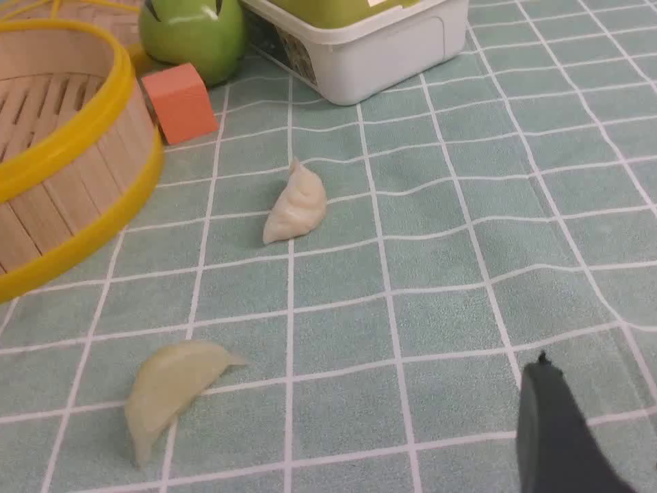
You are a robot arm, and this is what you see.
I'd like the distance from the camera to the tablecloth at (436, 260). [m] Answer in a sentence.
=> Measured from the camera, the tablecloth at (436, 260) is 0.305 m away.
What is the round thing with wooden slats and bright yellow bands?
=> A round basket or steamer-like container
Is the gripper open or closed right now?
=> I can't tell, because only one dark finger is in view at the lower right.
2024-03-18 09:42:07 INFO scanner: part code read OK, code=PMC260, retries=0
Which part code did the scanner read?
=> The scanner read part code PMC260.
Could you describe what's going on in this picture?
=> A green cloth with a grid of pale lines covers the surface, and two small pale items shaped like dumplings or garlic cloves lie on it. Along the back are a round wooden container with yellow bands, a small orange block, a shiny green rounded object and a white container. A dark, blurry gripper finger pokes in at the lower right.
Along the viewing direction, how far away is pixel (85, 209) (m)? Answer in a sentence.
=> Looking through the camera, pixel (85, 209) is about 0.339 m away.
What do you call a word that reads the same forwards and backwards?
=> A palindrome
